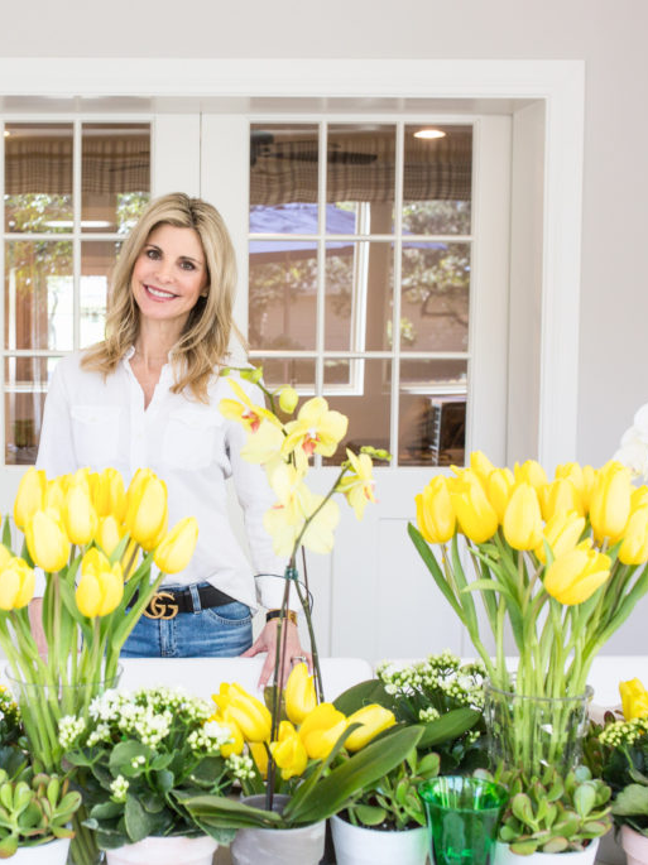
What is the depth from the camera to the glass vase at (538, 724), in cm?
109.7
